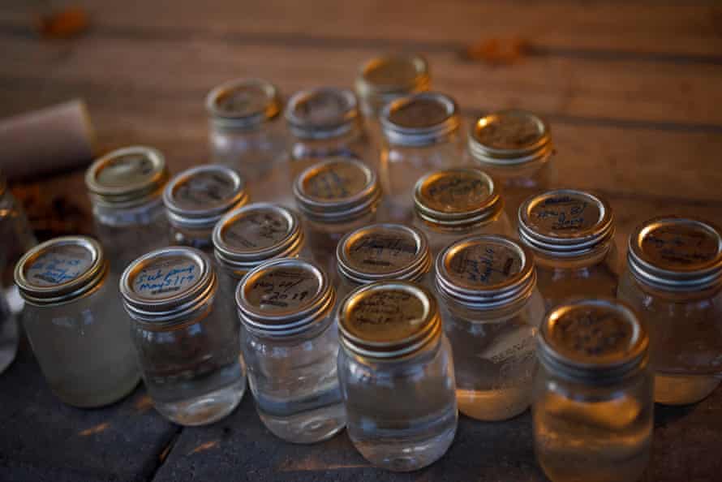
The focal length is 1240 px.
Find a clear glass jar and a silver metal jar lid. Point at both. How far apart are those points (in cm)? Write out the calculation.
Clear glass jar: at (397, 375), depth ≈ 82.5 cm
Silver metal jar lid: at (592, 341), depth ≈ 79.5 cm
Difference across the image ≈ 12.7 cm
Depth difference = 82.5 - 79.5 = 3.0 cm
Distance = √(difference across the image² + depth difference²) = √(12.7² + 3.0²) = 13.0 cm
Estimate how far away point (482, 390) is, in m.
0.893
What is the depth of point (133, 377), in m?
0.978
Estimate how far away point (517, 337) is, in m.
0.874
